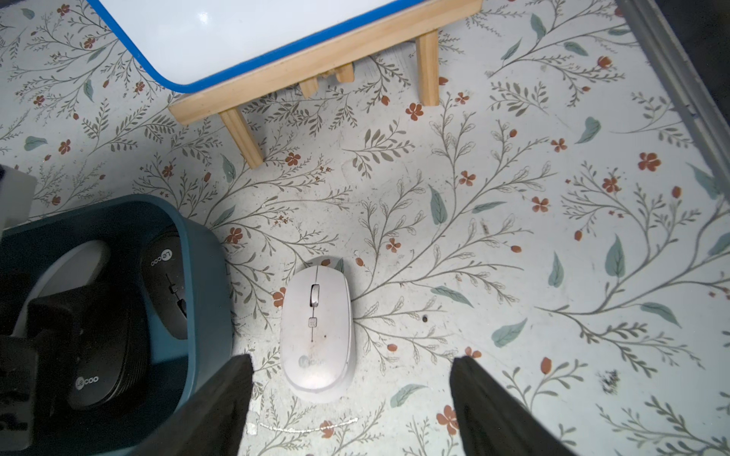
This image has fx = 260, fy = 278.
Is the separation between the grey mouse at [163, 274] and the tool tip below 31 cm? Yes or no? Yes
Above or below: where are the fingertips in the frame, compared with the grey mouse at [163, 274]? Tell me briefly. The fingertips appear below the grey mouse at [163, 274] in the frame.
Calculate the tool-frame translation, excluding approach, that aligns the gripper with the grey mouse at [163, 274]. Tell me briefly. It's 16.2 cm to the left and 4.5 cm down.
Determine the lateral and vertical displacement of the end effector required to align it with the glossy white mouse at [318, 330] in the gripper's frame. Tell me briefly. Shift 2.9 cm to the left and 6.8 cm down.
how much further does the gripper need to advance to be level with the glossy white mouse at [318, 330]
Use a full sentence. The axial distance from the jaws to the glossy white mouse at [318, 330] is 7.9 cm.
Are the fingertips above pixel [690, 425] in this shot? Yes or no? Yes.
